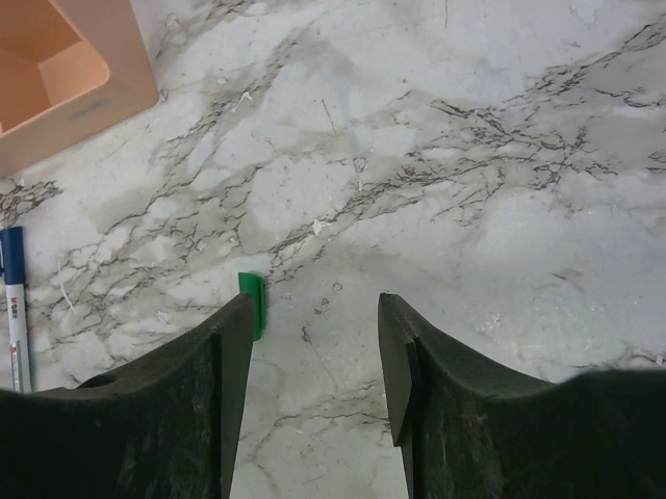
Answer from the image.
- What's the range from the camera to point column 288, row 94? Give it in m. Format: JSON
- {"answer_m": 0.241}
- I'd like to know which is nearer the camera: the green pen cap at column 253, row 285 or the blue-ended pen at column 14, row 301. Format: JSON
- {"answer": "green pen cap"}
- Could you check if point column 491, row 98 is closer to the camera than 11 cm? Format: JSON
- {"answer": false}
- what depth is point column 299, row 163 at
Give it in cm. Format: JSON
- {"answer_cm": 24.2}
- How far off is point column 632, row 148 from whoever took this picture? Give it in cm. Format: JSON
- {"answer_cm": 20.1}
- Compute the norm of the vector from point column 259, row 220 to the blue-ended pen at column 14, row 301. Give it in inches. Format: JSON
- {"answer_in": 7.7}
